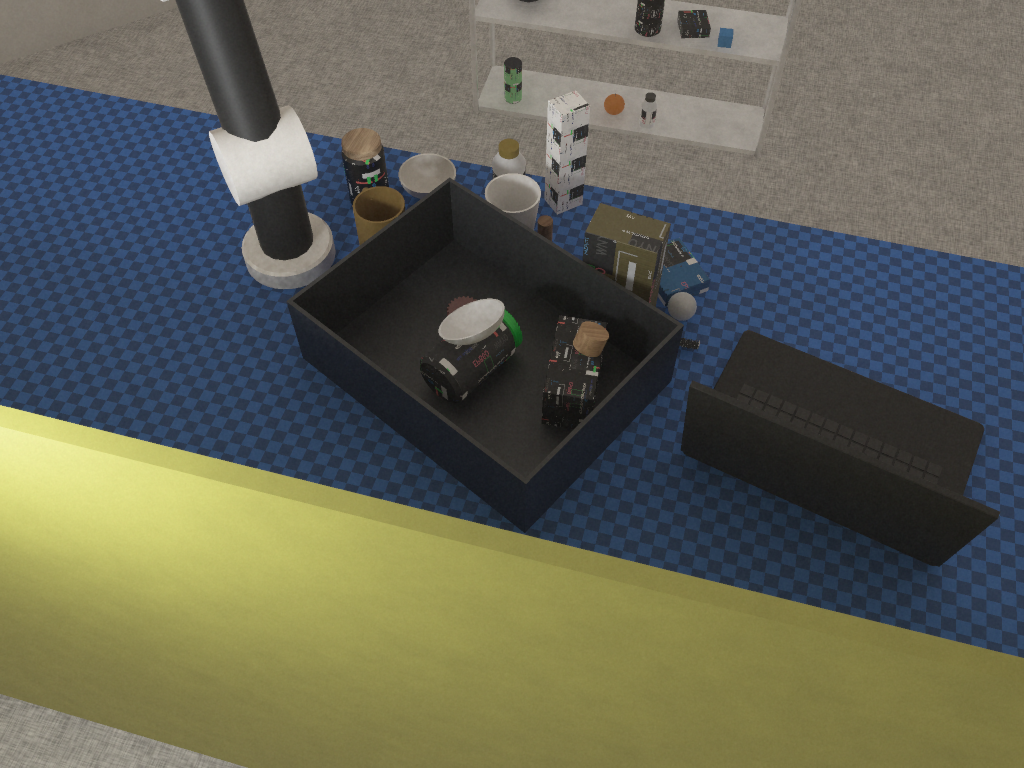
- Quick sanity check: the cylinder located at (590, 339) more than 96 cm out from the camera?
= yep
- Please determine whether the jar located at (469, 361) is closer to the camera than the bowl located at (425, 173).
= yep
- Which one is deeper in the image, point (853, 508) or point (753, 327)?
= point (753, 327)
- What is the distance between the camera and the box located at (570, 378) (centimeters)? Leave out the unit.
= 122
